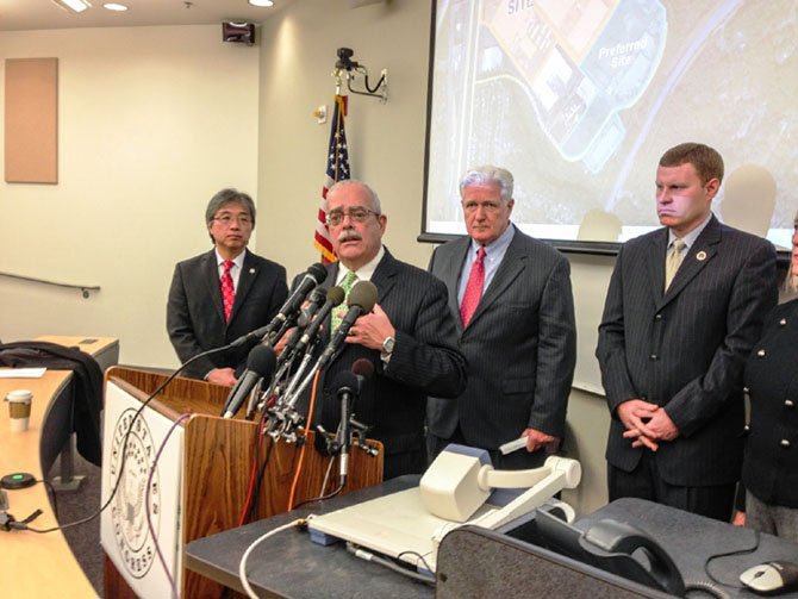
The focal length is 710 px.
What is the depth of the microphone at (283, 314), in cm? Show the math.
Edges: (232, 348), (321, 263)
Physical size parallel to the image plane ≈ 24.7 cm
Size in pixels = √((321 - 232)² + (348 - 263)²) = 123 px
Distance = focal length × physical size / size in pixels = 710 × 24.7 / 123 = 142.6 cm
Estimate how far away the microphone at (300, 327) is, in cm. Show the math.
Edges: (328, 288), (278, 364)
Physical size parallel to the image plane ≈ 18.0 cm
Size in pixels = √((328 - 278)² + (364 - 288)²) = 91 px
Distance = focal length × physical size / size in pixels = 710 × 18.0 / 91 = 140.4 cm
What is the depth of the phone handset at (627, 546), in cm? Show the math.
Edges: (584, 531), (686, 591)
Physical size parallel to the image plane ≈ 14.8 cm
Size in pixels = √((686 - 584)² + (591 - 531)²) = 118 px
Distance = focal length × physical size / size in pixels = 710 × 14.8 / 118 = 89.1 cm
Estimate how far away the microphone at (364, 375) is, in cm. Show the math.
Edges: (360, 358), (360, 392)
Physical size parallel to the image plane ≈ 7.0 cm
Size in pixels = 392 - 358 = 34 px
Distance = focal length × physical size / size in pixels = 710 × 7.0 / 34 = 146.2 cm
